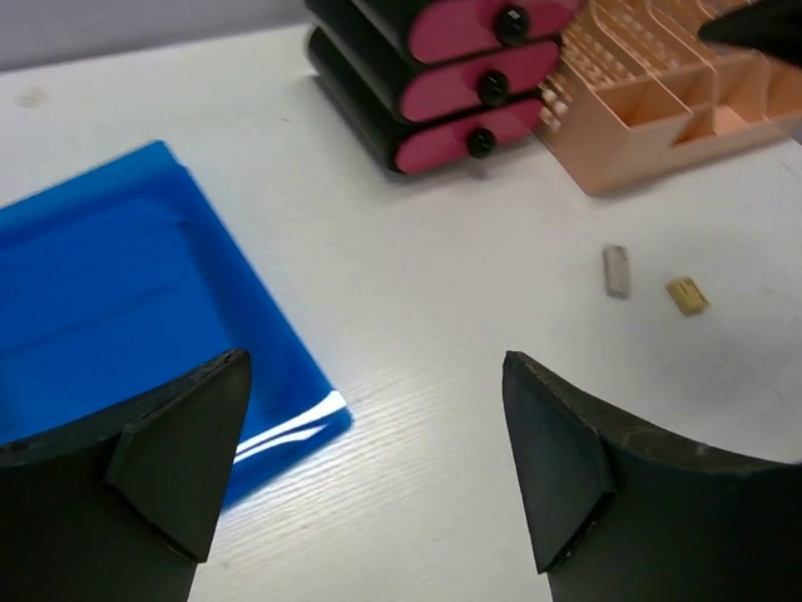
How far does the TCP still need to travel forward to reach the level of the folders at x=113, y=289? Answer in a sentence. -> For the fingertips to be even with the folders at x=113, y=289, the arm must advance 17.5 cm.
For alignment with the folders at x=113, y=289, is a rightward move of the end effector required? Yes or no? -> No
